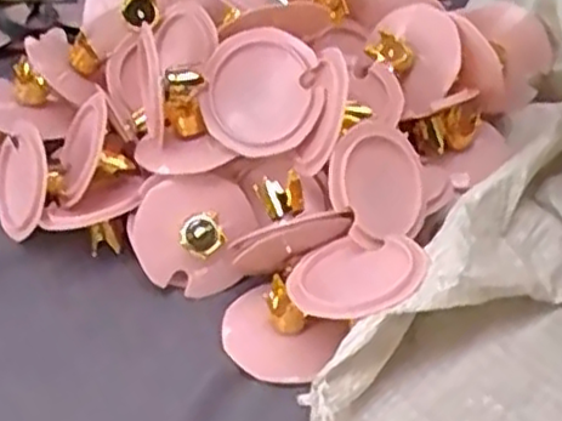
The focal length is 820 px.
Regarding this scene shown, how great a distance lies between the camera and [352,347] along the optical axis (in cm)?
41.2

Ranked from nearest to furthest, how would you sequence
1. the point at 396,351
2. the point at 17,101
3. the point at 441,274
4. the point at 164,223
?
the point at 441,274
the point at 396,351
the point at 164,223
the point at 17,101

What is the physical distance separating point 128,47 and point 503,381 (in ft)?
1.12

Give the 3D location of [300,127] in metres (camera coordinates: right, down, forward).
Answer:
(0.012, -0.051, 0.507)

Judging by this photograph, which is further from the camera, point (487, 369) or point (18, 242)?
point (18, 242)

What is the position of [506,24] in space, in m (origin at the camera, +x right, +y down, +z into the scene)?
(0.171, -0.141, 0.619)

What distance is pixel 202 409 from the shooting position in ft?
1.50

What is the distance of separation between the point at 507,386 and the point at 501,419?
0.02 metres

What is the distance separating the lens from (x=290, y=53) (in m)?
0.50

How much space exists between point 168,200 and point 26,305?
0.388ft

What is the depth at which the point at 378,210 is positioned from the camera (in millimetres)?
477

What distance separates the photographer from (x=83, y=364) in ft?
1.65

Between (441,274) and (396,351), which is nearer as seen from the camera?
(441,274)

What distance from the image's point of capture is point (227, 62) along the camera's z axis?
513 millimetres

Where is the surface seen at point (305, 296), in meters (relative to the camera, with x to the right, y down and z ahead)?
(0.013, 0.047, 0.447)

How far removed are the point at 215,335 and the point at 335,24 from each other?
0.24m

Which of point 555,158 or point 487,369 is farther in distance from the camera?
point 555,158

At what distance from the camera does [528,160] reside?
491 millimetres

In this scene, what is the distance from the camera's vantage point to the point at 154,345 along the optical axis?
49.7 centimetres

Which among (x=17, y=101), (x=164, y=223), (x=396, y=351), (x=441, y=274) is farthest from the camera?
(x=17, y=101)

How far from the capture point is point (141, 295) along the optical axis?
525 millimetres

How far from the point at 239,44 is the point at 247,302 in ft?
0.53

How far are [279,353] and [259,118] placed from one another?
5.99 inches
